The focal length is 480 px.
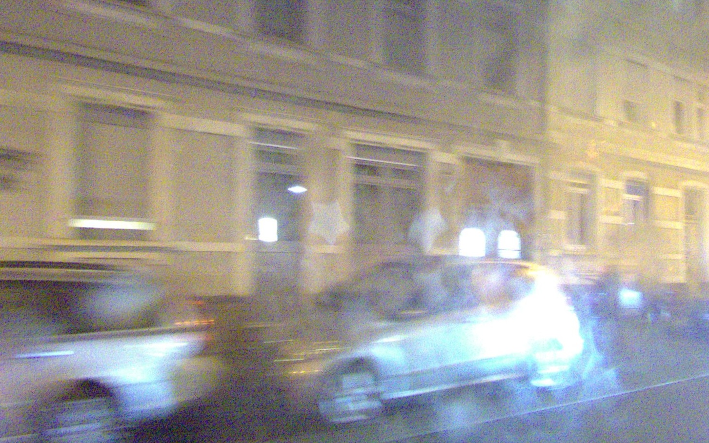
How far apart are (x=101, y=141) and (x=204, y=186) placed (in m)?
1.61

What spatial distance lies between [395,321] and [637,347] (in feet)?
17.7

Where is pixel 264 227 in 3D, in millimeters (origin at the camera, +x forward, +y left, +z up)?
(9335, 1677, -118)

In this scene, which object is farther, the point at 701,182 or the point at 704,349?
the point at 701,182

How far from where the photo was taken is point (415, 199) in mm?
10465

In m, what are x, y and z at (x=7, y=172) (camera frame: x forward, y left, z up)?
(7.36, 4.88, 0.65)

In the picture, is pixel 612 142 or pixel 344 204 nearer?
pixel 344 204

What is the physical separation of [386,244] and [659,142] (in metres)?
9.97

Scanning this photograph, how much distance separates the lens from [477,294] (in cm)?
514

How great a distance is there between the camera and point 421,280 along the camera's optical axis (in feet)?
16.6

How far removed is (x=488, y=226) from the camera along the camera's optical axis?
37.3 ft

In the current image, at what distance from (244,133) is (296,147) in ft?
3.55

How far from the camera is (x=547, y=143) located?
473 inches

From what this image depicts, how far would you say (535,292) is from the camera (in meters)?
5.56

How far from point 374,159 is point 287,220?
7.11 ft

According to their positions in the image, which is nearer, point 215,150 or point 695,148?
point 215,150

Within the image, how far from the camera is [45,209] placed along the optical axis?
7.50m

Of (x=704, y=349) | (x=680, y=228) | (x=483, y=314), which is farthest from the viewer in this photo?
(x=680, y=228)

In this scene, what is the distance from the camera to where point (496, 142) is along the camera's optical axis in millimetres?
11100

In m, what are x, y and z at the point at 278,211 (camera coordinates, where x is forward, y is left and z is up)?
(9.60, 1.45, 0.19)

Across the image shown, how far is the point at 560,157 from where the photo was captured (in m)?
12.2

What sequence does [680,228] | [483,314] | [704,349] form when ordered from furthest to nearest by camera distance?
[680,228], [704,349], [483,314]

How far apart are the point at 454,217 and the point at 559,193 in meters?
3.50
